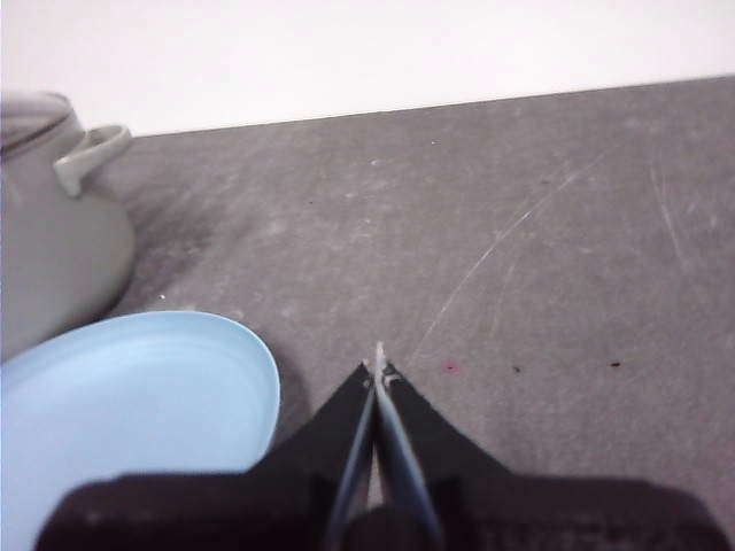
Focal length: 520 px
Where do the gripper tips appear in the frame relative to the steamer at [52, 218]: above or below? In the frame, the gripper tips are below the steamer at [52, 218].
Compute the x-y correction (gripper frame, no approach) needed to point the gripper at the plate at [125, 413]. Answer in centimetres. Go 14.3 centimetres to the left and 10.9 centimetres down.
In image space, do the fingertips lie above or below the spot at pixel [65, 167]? In the photo, the fingertips are below the spot at pixel [65, 167].
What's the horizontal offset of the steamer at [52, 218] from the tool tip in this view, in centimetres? Around 20.4 centimetres to the left.
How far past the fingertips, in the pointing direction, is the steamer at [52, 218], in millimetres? That'd be 203 millimetres.
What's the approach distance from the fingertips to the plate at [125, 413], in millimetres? Close to 133 millimetres.
